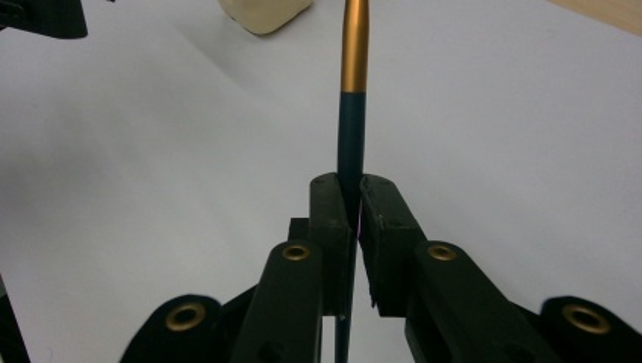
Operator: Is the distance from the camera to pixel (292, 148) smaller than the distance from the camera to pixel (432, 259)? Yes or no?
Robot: No.
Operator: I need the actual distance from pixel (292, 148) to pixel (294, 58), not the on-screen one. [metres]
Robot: 0.099 meters.
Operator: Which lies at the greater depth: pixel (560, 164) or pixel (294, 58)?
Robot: Pixel (294, 58).
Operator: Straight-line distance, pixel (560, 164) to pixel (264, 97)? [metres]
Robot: 0.233 meters.
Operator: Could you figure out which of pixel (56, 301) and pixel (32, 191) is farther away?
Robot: Pixel (32, 191).
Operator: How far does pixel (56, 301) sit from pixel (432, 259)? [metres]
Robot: 0.278 meters.
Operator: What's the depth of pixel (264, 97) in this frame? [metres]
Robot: 0.289 meters.
